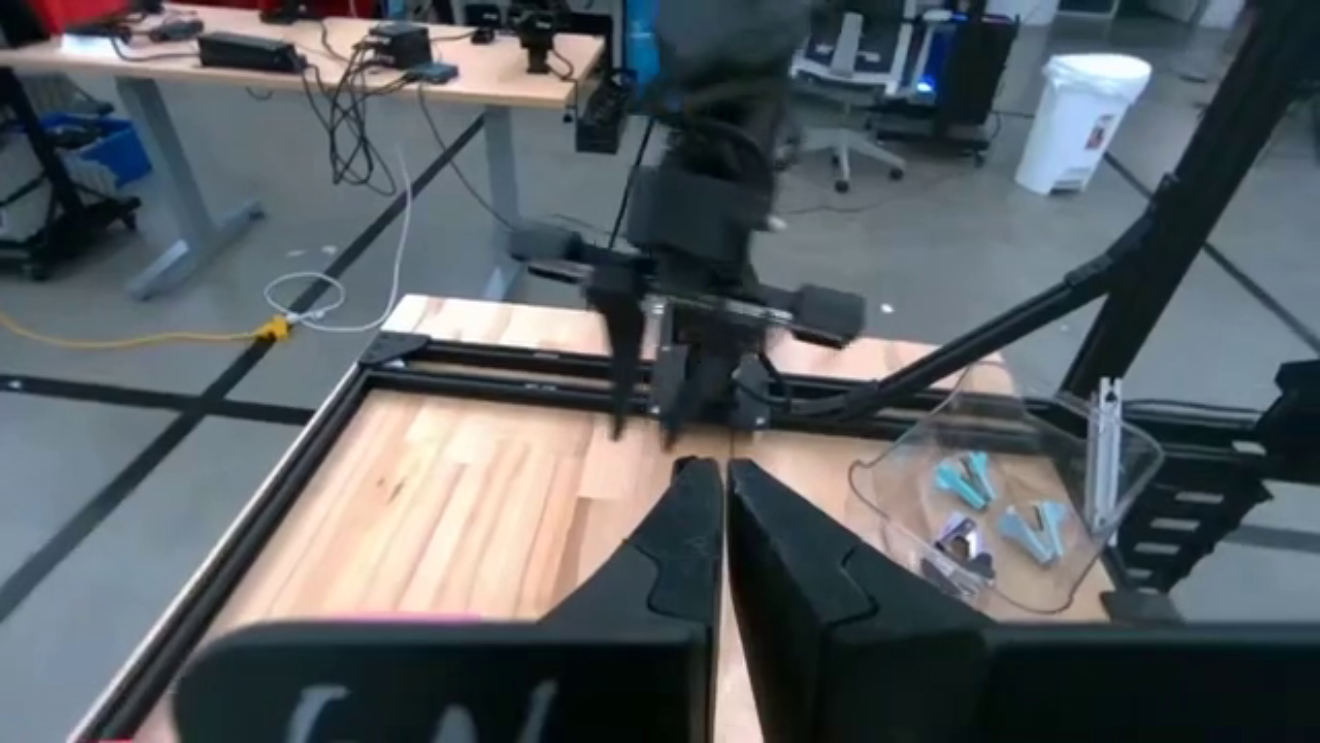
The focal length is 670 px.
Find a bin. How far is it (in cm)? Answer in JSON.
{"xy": [1094, 81], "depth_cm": 307.5}
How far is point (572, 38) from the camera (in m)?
2.225
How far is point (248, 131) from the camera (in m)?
3.485
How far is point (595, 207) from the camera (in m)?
2.974
